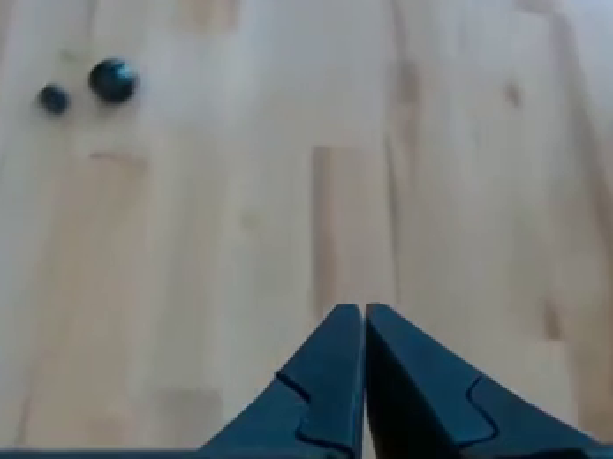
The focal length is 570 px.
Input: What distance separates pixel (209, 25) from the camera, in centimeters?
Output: 35.5 cm.
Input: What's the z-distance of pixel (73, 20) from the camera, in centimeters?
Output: 34.8 cm.
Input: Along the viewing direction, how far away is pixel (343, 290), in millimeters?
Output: 297 mm.
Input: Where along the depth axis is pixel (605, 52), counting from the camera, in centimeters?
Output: 37.5 cm.
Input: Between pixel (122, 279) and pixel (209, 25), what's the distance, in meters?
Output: 0.167 m.
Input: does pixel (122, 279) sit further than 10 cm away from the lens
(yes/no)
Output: Yes.
